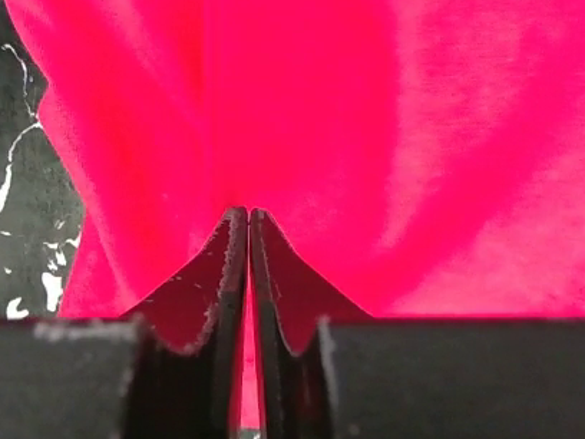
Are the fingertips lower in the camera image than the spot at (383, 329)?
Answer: no
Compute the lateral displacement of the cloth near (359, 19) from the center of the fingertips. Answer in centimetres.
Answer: 3.3 right
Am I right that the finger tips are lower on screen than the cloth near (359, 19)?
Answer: yes
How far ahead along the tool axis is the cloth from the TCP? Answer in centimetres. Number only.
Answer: 5.2
